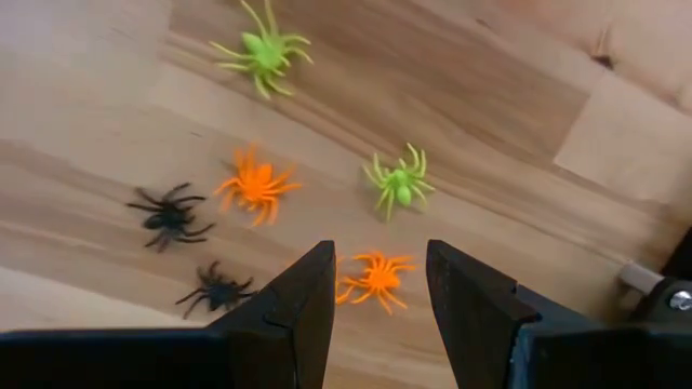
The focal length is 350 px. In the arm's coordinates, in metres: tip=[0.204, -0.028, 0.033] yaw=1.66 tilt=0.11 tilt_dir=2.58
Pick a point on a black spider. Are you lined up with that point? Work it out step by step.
Black spider: at (169, 219)
Going straight down, the gripper lands at: (369, 207)
Offset right in the picture ≈ -0.087 m
Offset up in the picture ≈ -0.002 m
Picture right, in the arm's axes = (cos(yaw), sin(yaw)) = (cos(1.66), sin(1.66)) = (-0.089, 0.996)
Picture up, in the arm's axes = (-sin(yaw), cos(yaw)) = (-0.996, -0.089)
Move = offset right × picture right + offset up × picture up = -0.087 × (-0.089, 0.996) + (-0.002) × (-0.996, -0.089) = (0.010, -0.086) m
New position = tip + move = (0.204, -0.028) + (0.010, -0.086) = (0.214, -0.114) m
Distance to move = √(0.010² + (-0.086)²) = 0.087 m
Lined up (within 0.02 m)? 0.087 ≥ 0.02, so no
